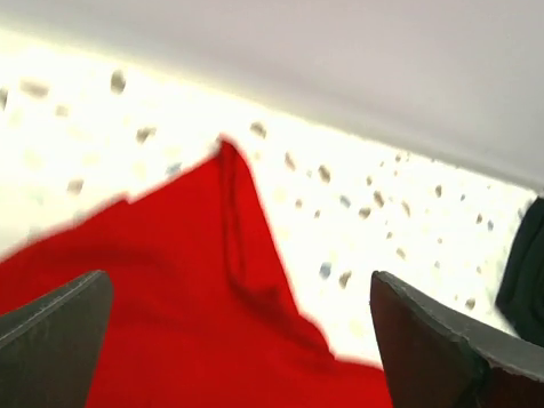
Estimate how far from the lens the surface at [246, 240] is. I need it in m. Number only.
0.343
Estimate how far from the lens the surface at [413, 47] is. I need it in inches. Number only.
16.2
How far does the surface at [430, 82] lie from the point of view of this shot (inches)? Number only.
18.5
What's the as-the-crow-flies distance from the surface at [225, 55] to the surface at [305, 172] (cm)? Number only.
12.9
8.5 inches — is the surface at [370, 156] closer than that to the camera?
no
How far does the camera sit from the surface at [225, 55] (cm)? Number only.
40.3
